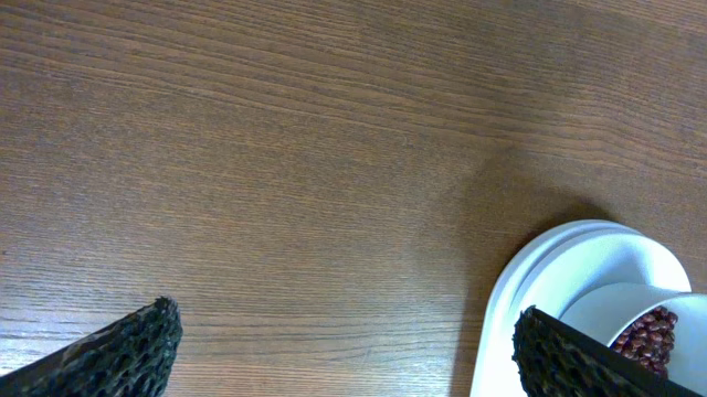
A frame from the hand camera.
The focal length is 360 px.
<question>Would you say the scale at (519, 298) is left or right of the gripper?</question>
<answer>right</answer>
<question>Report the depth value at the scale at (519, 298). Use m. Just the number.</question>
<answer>0.239</answer>
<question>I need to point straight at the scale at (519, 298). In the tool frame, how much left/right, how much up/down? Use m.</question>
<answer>0.111 to the right, then 0.093 down</answer>
